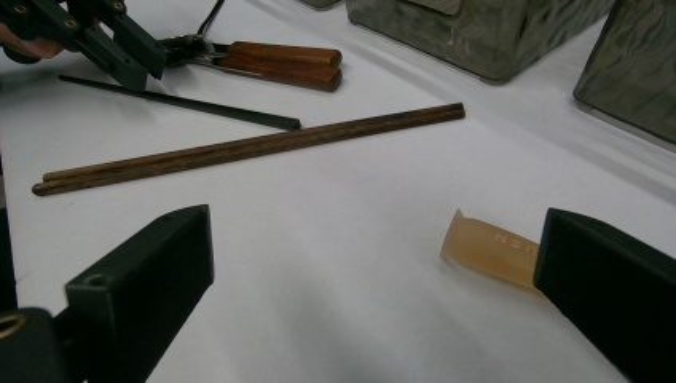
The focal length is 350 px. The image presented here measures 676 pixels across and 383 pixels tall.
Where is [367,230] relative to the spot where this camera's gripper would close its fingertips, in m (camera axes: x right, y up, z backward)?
(0.004, -0.011, -0.043)

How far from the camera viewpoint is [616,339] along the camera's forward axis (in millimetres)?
67

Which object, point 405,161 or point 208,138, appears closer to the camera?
point 405,161

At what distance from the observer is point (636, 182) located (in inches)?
5.91

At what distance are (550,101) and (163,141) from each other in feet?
0.76

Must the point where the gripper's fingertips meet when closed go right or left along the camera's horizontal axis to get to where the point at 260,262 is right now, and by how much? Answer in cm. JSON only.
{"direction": "left", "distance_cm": 4.3}

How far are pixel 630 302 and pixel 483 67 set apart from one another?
173mm

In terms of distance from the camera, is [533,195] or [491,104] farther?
[491,104]

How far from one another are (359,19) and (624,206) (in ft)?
0.71

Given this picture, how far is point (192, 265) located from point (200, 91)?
208 millimetres

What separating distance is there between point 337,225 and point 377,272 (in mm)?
29

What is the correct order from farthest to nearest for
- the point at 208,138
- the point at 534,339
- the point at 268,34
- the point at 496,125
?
the point at 268,34
the point at 208,138
the point at 496,125
the point at 534,339

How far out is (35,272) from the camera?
0.17 metres

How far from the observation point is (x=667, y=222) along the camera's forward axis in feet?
0.45

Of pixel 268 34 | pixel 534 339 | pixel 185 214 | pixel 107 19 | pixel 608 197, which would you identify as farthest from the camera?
pixel 268 34

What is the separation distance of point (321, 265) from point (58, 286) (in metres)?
0.12

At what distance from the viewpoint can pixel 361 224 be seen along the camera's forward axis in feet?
0.52

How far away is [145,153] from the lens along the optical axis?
215mm

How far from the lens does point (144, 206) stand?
186mm

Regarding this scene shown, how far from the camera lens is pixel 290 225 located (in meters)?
0.16

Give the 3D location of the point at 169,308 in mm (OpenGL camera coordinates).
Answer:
(-34, -24, -69)

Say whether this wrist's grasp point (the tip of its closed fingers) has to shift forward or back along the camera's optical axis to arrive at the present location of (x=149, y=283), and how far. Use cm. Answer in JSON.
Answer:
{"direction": "back", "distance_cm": 4.9}

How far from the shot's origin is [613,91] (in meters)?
0.17

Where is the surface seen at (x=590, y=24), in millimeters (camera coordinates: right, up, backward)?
(169, 112, -230)

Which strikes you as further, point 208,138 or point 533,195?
point 208,138

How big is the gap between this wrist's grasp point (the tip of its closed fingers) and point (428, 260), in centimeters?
4.6

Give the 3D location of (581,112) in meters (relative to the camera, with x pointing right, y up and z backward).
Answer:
(0.129, 0.042, -0.182)
